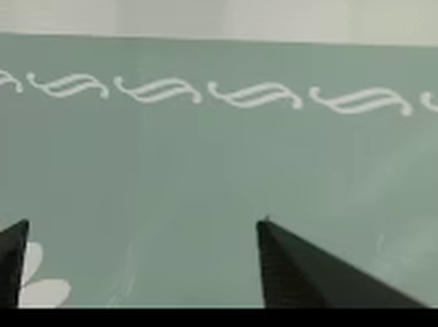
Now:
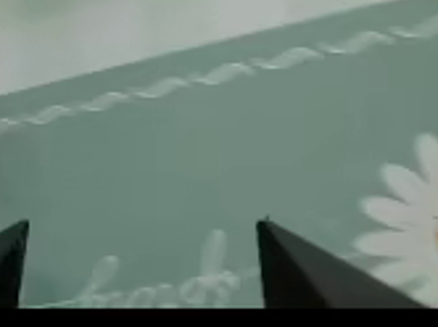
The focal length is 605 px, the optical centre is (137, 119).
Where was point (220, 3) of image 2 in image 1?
out of view
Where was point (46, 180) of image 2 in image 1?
[124, 199]
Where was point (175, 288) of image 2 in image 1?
out of view
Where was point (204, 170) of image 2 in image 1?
[378, 257]
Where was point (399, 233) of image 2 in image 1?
out of view
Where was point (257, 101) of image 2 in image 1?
out of view
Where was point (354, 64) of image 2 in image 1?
out of view
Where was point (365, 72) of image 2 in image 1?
out of view
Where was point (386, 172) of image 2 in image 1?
out of view
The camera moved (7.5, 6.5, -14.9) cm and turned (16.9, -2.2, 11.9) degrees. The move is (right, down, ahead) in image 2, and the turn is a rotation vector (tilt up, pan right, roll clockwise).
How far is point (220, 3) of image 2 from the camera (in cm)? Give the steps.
In image 1: out of view, so can't triangulate
Estimated depth ~ 34.2 cm
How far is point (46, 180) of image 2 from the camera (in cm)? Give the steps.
In image 1: (124, 199)
Lens distortion: small
With the camera's turn undone = (124, 199) rotated by (-16.9, 2.2, -11.9) degrees = (185, 391)
Shift in y = 391 - 180 = 211 px
Pixels from centre = 391 - 119 = 272 px
Depth = (focal length * move down - pixels from centre * move ahead) / shift = (605 * 6.5 - 272 * (-14.9)) / 211 = (3932.5 - (-4052.8)) / 211 = 7985.3 / 211 = 37.8 cm
